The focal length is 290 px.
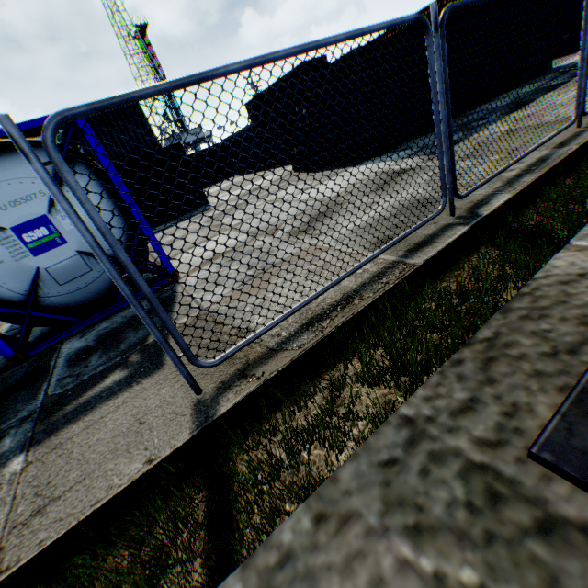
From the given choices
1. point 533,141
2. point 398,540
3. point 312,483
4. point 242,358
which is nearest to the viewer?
point 398,540

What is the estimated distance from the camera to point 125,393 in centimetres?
298

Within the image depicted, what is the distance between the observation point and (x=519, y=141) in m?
5.75

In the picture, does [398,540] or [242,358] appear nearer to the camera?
[398,540]

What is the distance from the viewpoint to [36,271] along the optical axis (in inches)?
183

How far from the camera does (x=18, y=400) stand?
12.0ft

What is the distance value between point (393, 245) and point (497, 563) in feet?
9.89

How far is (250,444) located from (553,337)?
1955 millimetres

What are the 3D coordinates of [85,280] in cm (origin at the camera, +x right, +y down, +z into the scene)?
(-360, -23, 509)

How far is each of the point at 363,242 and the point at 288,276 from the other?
1.18m

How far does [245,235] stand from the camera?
6.81 meters

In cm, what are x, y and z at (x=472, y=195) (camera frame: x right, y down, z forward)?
(261, -144, 429)

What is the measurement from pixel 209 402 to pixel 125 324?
9.62 feet

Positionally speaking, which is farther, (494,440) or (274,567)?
(494,440)

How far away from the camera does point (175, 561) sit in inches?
64.6

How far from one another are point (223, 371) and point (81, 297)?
397 cm

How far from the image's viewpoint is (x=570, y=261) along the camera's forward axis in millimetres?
1684

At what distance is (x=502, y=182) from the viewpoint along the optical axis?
170 inches

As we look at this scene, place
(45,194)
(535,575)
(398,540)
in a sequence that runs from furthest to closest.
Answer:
1. (45,194)
2. (398,540)
3. (535,575)

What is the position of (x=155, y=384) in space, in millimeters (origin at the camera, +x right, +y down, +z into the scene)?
(-1383, 905, 2941)

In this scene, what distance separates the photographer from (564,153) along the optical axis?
4.44 metres

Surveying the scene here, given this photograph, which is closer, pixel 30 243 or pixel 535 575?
pixel 535 575

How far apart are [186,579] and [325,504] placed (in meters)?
1.11
